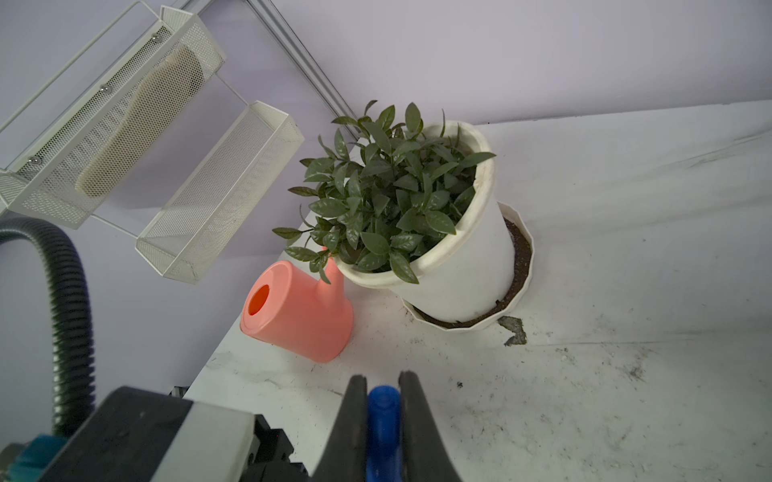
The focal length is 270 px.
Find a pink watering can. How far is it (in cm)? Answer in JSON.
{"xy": [298, 312], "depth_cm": 32.4}
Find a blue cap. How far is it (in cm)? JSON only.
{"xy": [384, 454], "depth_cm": 7.5}
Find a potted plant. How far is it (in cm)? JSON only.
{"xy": [411, 226], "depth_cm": 19.3}
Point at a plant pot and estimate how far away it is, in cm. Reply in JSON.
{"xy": [462, 272], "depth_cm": 22.0}
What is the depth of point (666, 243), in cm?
23.0
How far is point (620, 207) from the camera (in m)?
0.265
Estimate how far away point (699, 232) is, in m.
0.221
